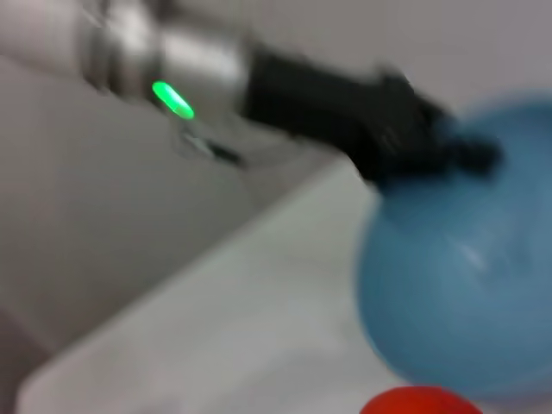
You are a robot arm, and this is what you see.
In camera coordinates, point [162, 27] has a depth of 31.4cm.
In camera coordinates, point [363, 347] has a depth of 42.8cm.
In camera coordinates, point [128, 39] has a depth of 31.0cm.
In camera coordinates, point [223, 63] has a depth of 31.4cm.
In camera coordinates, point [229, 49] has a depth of 31.5cm.
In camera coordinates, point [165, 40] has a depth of 31.4cm.
